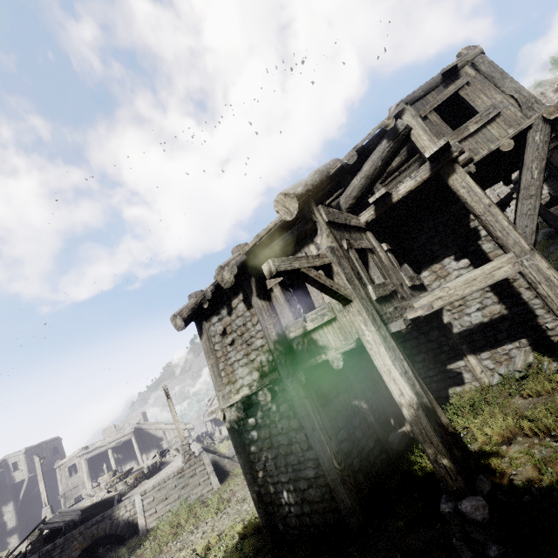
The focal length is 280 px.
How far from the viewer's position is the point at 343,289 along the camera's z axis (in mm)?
4062

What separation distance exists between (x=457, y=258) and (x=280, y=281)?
5.58 metres

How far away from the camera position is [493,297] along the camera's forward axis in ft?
25.5

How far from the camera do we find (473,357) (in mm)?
8086

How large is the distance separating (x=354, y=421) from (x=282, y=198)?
5423 millimetres

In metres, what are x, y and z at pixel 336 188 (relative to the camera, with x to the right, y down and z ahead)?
(2.17, -3.44, 10.62)

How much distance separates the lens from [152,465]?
19.1 meters

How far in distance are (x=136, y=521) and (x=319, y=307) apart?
16.7 m

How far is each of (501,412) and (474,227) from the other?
191 inches

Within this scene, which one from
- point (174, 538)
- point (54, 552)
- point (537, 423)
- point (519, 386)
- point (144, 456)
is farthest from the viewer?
point (144, 456)

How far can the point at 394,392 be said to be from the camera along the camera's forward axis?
3.80 metres

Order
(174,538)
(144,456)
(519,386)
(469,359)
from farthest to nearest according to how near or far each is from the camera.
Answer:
(144,456)
(174,538)
(469,359)
(519,386)

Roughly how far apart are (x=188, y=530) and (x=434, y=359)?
1154 centimetres

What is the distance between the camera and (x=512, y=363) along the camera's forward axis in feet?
24.9

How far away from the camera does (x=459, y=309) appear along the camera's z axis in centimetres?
830

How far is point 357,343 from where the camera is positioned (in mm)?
5262

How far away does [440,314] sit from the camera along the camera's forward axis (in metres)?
8.55

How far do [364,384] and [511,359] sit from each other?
5.87m

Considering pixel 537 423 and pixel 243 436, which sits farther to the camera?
pixel 243 436

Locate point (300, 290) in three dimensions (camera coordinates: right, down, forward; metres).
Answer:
(0.86, 0.47, 11.23)

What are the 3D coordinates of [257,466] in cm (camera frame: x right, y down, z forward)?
(-53, 464, 692)

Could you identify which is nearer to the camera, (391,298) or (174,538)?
(391,298)

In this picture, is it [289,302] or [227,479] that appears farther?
[227,479]
